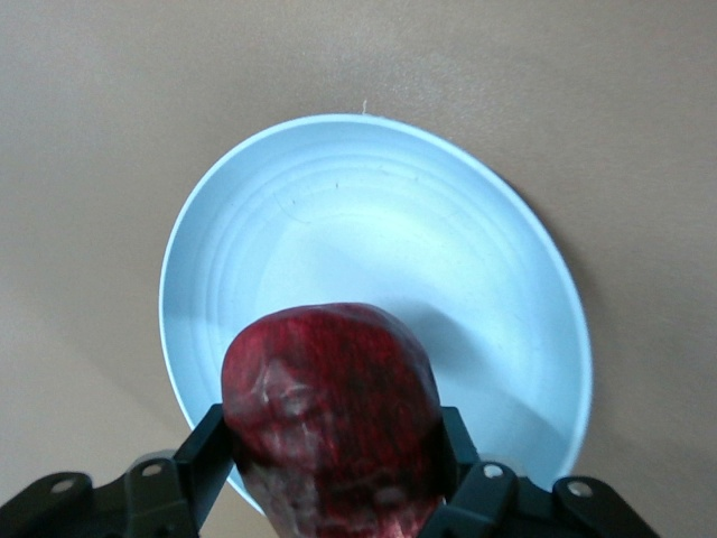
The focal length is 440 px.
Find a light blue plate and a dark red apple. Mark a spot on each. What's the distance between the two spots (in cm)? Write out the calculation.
Light blue plate: pixel (327, 207), depth ≈ 19.0 cm
Dark red apple: pixel (329, 395), depth ≈ 12.1 cm
Offset in the image plane ≈ 6.3 cm
Depth offset = 19.0 - 12.1 = 6.9 cm
Total distance = √(offset in the image plane² + depth offset²) = √(6.3² + 6.9²) = 9.3 cm
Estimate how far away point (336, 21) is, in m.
0.180
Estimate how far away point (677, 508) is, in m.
0.163
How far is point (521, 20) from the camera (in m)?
0.153
